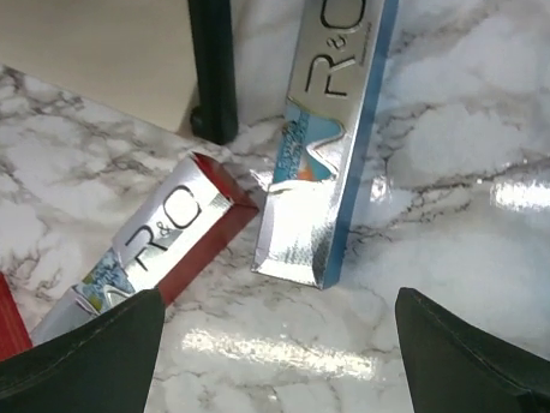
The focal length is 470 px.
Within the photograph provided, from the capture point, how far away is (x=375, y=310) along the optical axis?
295mm

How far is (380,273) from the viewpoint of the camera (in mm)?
295

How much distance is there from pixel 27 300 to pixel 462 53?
0.39 metres

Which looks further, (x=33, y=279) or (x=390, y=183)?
(x=33, y=279)

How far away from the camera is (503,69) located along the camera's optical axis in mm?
275

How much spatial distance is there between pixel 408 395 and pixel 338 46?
8.45 inches

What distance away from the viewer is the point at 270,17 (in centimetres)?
33.2

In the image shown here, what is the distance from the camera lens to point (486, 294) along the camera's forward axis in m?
0.27

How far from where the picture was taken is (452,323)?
10.7 centimetres

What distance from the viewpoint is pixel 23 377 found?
8.2 cm

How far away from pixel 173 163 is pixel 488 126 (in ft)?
0.71

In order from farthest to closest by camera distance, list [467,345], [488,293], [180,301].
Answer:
[180,301]
[488,293]
[467,345]

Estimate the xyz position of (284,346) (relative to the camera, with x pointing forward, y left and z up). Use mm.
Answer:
(316, -6, -95)

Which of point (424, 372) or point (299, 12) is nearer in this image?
point (424, 372)

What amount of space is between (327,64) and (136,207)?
183 millimetres

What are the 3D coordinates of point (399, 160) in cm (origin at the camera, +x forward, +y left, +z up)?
(29.4, -7.8, 2.9)

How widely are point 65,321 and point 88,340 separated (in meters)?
0.26

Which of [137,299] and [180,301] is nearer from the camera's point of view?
[137,299]

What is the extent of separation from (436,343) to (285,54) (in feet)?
0.86

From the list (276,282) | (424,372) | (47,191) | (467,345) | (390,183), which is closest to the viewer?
(467,345)

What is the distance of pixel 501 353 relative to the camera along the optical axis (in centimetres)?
8.7

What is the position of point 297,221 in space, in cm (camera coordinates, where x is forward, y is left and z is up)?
(27.4, -1.3, -0.9)

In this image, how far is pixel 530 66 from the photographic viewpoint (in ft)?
0.89
